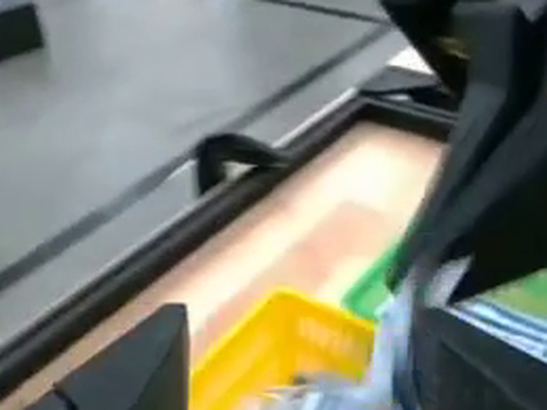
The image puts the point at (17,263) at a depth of one hundred eighty-eight centimetres.
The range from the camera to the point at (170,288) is forty-seven centimetres.
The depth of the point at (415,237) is seventeen centimetres.
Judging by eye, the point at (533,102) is eighteen centimetres from the camera.
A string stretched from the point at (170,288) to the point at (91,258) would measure one hundred forty-eight centimetres.
